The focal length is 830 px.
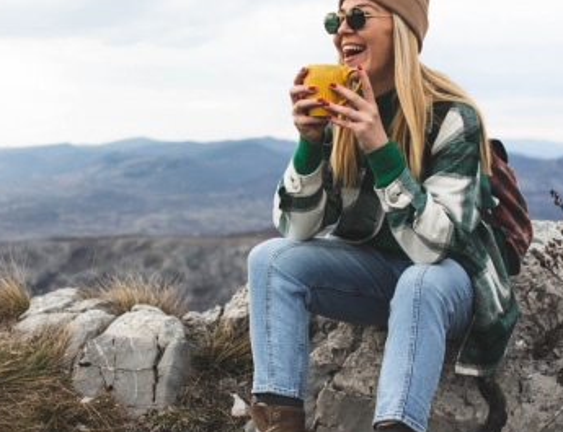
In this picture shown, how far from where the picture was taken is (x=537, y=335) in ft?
13.0

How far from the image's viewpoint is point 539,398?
3699 mm

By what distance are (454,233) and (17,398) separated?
8.35 ft

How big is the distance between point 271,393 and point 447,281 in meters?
0.83

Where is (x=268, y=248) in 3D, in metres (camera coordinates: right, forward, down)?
(-0.06, 3.55, 0.14)

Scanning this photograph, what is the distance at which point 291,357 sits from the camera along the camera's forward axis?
11.0 ft

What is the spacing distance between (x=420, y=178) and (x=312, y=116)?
539 millimetres

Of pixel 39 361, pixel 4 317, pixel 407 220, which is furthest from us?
pixel 4 317

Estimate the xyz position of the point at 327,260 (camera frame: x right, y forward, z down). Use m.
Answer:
(0.19, 3.49, 0.19)

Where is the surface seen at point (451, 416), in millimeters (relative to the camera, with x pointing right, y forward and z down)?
(745, 3684, 884)

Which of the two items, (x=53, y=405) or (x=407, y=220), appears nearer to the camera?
(x=407, y=220)

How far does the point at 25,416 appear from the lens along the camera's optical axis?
13.4ft

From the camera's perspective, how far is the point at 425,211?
312 centimetres

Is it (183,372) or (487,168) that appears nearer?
(487,168)

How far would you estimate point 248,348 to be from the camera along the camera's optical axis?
5148 mm

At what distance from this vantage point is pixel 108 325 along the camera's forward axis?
5441 millimetres

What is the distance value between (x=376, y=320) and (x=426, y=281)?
0.67m

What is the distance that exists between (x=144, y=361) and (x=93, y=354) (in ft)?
1.07

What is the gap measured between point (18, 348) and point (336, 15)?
2.82 metres

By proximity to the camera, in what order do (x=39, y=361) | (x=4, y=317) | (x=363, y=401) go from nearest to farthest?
(x=363, y=401), (x=39, y=361), (x=4, y=317)

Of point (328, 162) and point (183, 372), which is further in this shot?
point (183, 372)

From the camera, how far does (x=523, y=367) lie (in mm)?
3826

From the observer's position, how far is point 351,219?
12.0 feet
